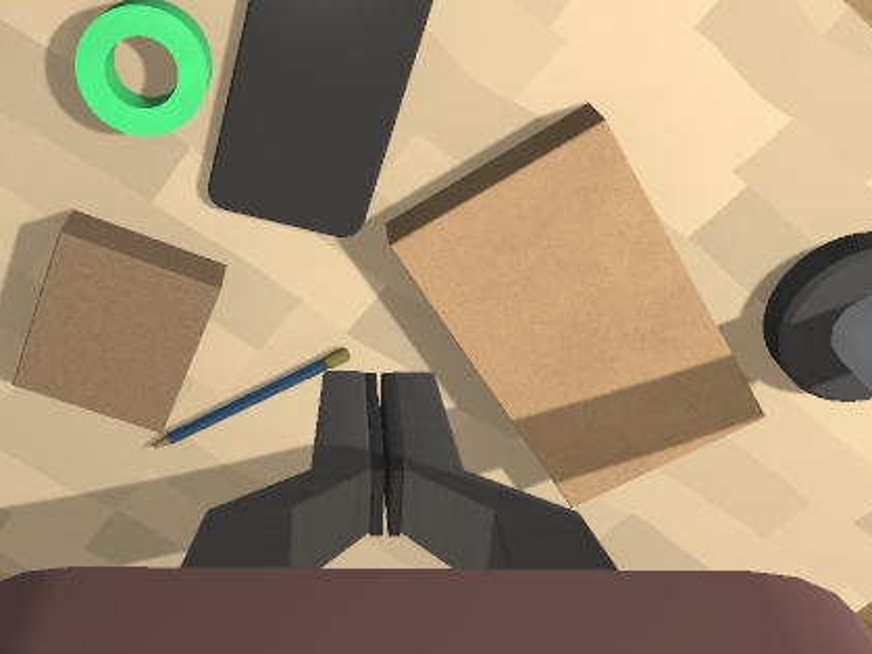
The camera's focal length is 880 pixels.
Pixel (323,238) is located 10.6 inches from the end effector's fingertips.
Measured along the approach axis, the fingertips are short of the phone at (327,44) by 9.7 inches.
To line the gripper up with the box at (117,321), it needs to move 4.4 inches left.
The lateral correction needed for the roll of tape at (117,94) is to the left.
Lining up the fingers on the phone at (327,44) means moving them 0.4 inches left and 0.4 inches up.
